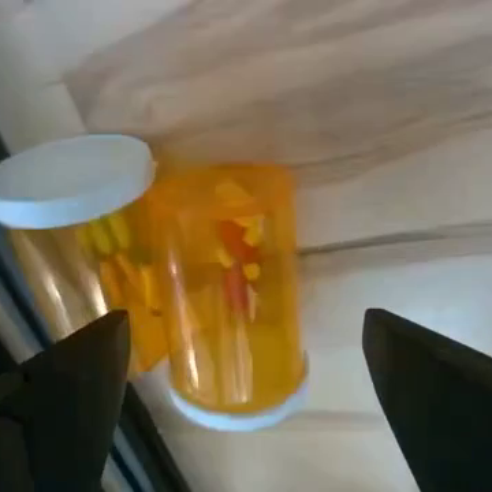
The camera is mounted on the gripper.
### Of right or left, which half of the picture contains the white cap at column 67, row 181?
Left

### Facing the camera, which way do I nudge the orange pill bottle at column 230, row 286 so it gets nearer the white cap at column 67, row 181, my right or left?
Right

